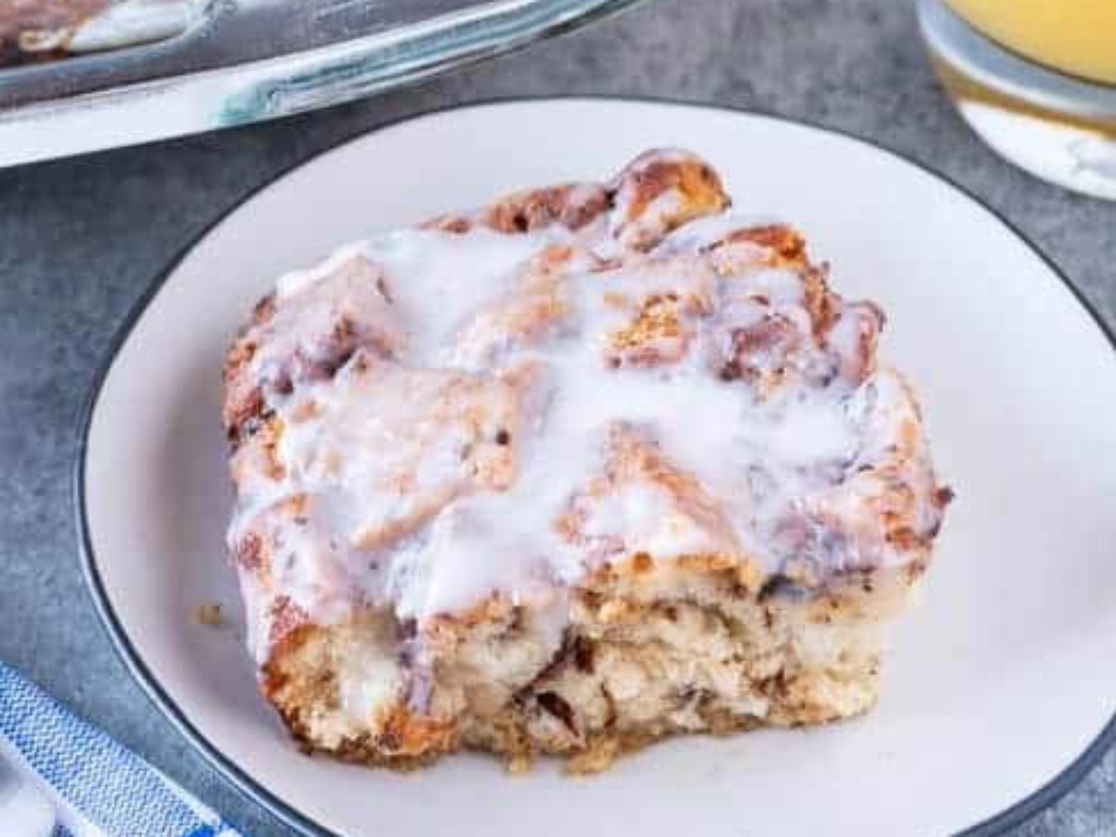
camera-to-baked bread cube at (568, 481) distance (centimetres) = 48
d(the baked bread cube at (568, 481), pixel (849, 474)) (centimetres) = 3
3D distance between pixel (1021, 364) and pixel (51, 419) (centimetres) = 13
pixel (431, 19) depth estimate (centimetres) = 53
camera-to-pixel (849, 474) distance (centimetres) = 48
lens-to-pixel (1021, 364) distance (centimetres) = 53
